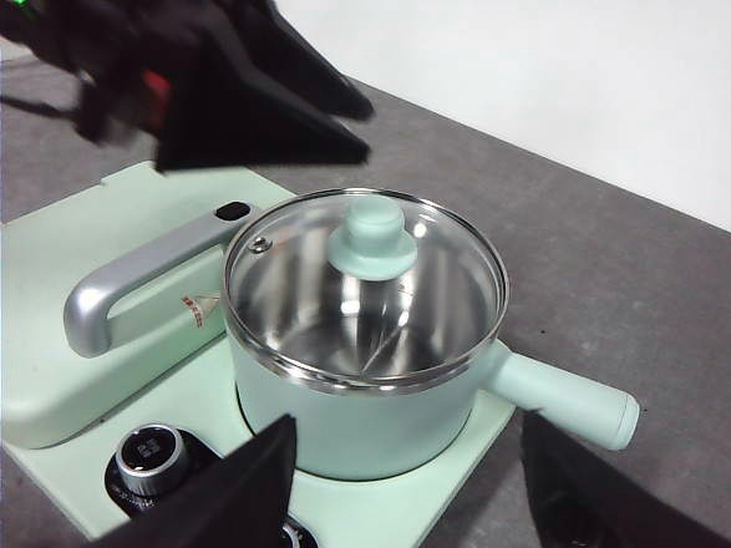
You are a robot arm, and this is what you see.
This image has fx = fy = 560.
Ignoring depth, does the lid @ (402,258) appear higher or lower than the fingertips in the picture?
Higher.
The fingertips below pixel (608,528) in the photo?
No.
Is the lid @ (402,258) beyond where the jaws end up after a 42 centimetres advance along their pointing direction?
No.
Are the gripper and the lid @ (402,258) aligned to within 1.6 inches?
Yes.
